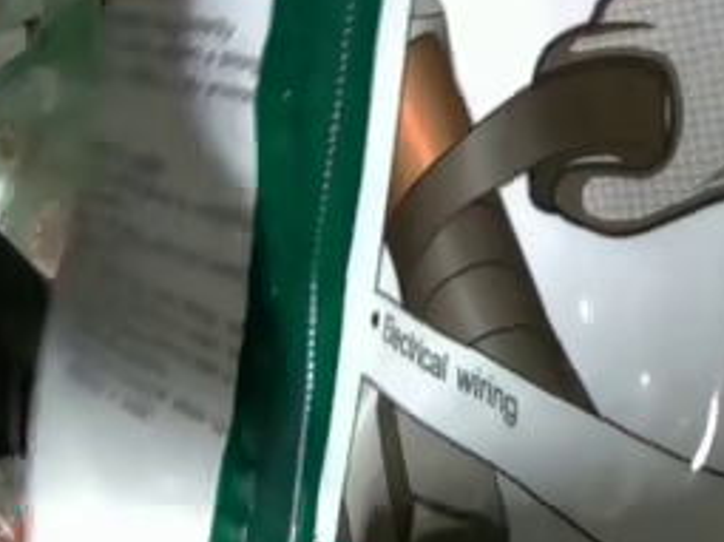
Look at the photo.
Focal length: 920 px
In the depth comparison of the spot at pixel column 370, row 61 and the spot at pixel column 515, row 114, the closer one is the spot at pixel column 515, row 114.
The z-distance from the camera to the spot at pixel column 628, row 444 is 3.2 inches.
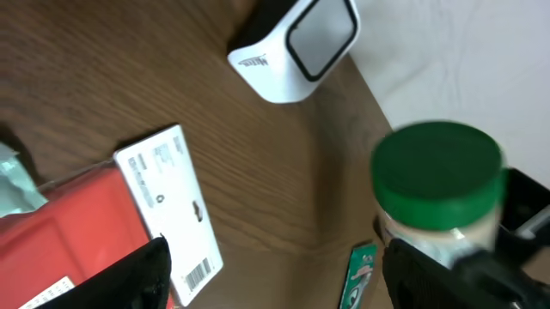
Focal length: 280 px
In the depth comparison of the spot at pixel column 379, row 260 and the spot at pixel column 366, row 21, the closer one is the spot at pixel column 366, row 21.
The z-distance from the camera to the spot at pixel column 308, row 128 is 17.0 inches.
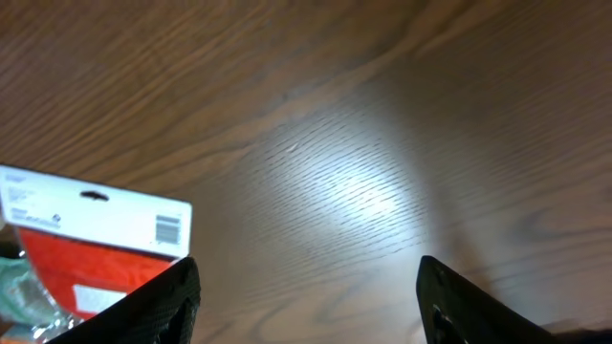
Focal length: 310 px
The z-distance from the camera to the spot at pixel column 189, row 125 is 10.4 inches.
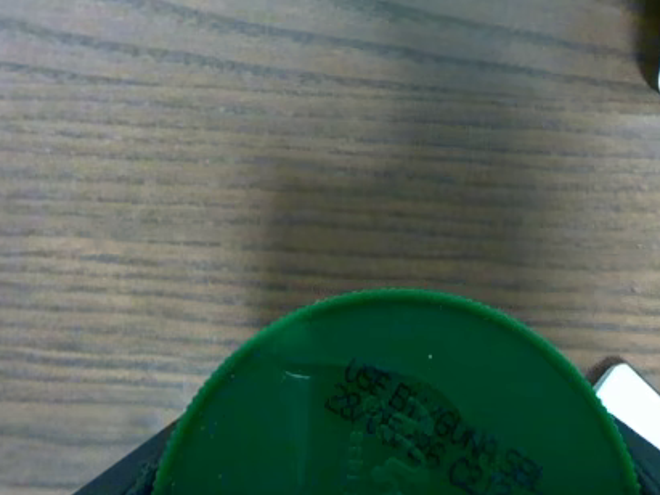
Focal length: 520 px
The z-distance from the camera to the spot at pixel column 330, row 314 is 2.9 inches.
